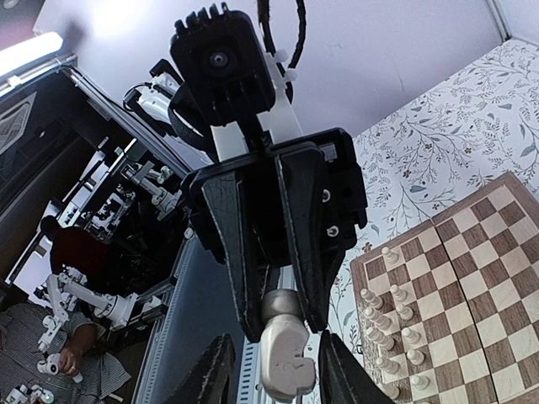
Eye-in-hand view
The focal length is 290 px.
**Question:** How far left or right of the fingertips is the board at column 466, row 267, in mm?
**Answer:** Right: 237 millimetres.

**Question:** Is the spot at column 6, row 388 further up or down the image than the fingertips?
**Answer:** Down.

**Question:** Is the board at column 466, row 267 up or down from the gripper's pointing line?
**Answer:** Down.

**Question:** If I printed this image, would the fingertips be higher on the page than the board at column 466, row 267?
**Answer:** No.

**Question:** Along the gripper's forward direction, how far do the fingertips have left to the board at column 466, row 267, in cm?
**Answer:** Around 16.1 centimetres.

